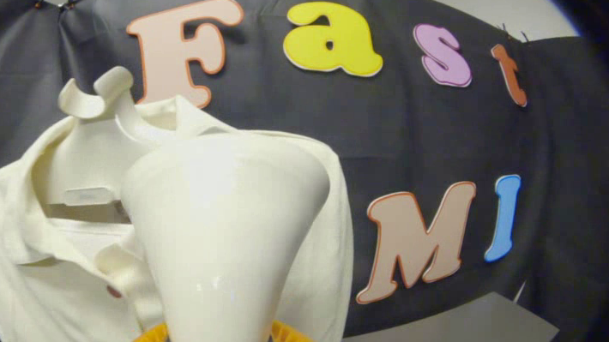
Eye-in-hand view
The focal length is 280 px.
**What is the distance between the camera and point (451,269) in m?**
0.649

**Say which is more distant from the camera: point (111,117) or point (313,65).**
point (313,65)

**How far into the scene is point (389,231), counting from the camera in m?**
0.587

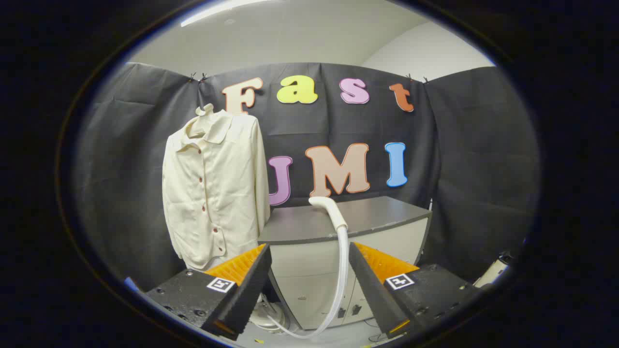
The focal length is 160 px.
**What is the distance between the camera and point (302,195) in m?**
0.831

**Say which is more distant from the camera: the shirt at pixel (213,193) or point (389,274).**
shirt at pixel (213,193)

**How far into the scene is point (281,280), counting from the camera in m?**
0.380

